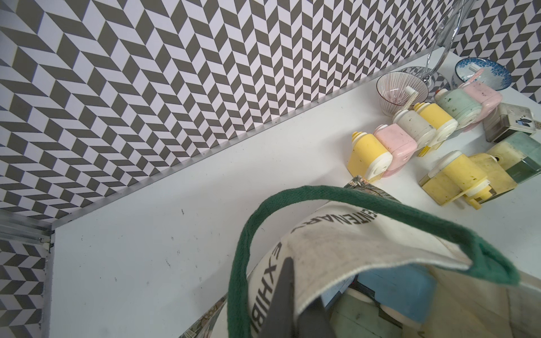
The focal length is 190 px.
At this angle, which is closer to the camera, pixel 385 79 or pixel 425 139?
pixel 425 139

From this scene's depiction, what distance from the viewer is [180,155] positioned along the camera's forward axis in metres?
0.468

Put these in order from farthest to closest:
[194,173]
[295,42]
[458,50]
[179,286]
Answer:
[458,50] → [194,173] → [295,42] → [179,286]

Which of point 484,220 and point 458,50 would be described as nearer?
point 484,220

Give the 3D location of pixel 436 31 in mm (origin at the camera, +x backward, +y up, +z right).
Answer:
(-606, 433, 506)

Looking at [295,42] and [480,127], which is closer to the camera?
[295,42]

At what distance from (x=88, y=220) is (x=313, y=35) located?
2.001 ft

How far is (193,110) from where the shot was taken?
404 millimetres

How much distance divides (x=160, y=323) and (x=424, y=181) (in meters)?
0.548

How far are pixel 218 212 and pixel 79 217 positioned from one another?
0.299 m

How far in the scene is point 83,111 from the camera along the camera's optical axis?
317 millimetres

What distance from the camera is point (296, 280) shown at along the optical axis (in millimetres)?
76

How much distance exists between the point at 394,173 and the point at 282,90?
31.5 centimetres

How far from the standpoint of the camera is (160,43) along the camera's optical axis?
0.300m

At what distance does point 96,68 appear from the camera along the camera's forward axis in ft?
0.939

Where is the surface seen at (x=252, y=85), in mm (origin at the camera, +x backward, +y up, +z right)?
(-424, 187, -57)

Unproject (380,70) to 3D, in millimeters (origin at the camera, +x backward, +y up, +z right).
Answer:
(-609, 315, 329)

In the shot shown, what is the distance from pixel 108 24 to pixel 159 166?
273 millimetres

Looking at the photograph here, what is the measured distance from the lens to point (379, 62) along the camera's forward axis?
0.572 m

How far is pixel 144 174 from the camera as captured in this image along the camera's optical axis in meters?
0.456

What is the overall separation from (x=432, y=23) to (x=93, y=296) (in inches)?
40.79

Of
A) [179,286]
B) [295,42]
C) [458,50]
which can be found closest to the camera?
[179,286]

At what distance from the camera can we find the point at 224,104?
16.75 inches
